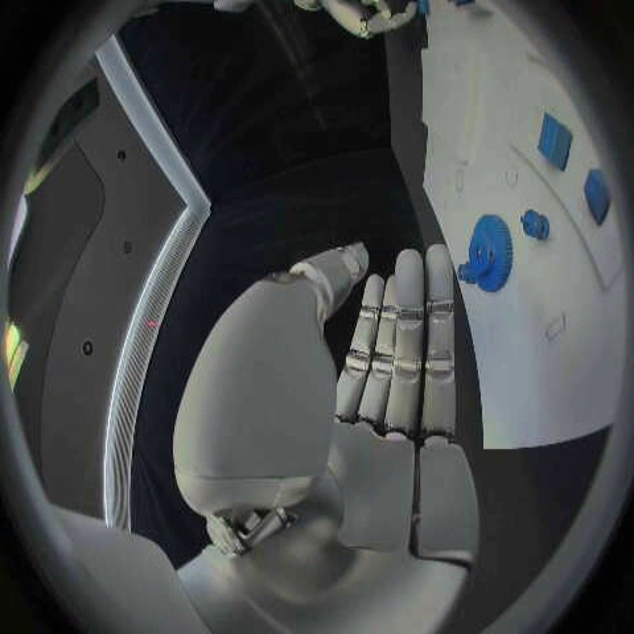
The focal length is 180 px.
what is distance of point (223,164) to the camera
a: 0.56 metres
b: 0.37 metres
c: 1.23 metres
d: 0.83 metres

c: 1.23 metres

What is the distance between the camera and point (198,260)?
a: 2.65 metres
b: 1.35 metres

b: 1.35 metres

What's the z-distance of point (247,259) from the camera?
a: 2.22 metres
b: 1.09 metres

b: 1.09 metres

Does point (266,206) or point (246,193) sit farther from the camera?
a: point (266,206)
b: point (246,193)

b: point (246,193)

